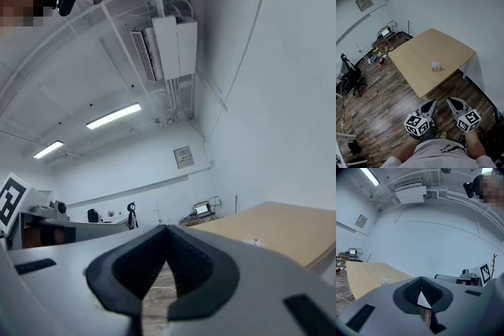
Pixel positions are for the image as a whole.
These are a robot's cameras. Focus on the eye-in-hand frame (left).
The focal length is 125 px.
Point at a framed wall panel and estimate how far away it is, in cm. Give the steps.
Location: (183, 156)
Opposite edges: (181, 147), (186, 167)
Span in the image = √((186 − 181)² + (167 − 147)²) = 21 px
Actual span ≈ 56.0 cm
Depth = focal length × actual span / span in the image = 125 × 56.0 / 21 = 333.3 cm
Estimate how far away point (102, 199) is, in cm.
376.8
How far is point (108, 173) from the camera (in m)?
3.75
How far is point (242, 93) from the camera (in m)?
1.11
